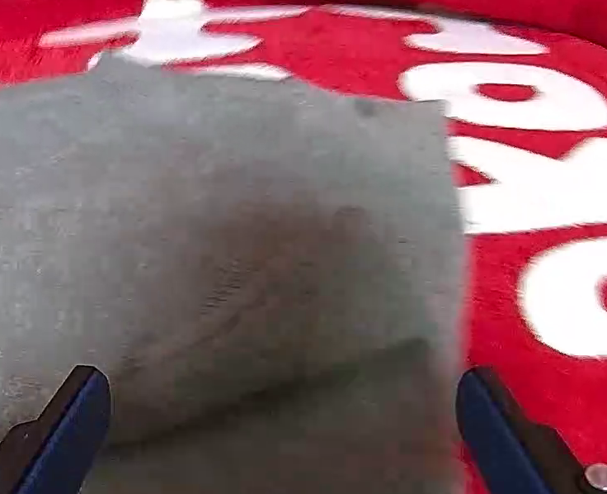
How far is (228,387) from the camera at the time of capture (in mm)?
158

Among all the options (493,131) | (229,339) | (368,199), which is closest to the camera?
(229,339)

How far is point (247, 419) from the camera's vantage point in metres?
0.153

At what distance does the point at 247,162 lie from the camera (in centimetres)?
21.2

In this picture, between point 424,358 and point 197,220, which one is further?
point 197,220

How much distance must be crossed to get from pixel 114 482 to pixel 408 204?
14.3cm

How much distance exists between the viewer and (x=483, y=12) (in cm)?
31.1

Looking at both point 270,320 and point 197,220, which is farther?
point 197,220

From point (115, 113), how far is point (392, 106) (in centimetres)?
13.2

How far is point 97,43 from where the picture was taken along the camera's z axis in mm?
290

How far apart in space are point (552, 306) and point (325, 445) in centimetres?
10.8

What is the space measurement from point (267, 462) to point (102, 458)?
0.054 m

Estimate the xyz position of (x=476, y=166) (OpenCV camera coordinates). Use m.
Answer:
(0.083, -0.038, 0.232)

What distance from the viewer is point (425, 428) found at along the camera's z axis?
152 mm

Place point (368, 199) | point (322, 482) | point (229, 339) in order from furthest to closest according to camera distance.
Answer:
point (368, 199) → point (229, 339) → point (322, 482)

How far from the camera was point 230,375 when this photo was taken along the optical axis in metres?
0.160

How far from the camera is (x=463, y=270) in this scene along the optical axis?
0.175 m

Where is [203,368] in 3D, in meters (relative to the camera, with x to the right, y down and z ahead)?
(-0.033, 0.040, 0.162)

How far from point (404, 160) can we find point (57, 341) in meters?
0.150

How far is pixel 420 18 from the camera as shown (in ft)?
1.051

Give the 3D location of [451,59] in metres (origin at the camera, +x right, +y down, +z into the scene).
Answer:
(0.092, -0.114, 0.288)

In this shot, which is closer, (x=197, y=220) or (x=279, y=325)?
(x=279, y=325)

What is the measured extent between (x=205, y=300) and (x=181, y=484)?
0.214ft
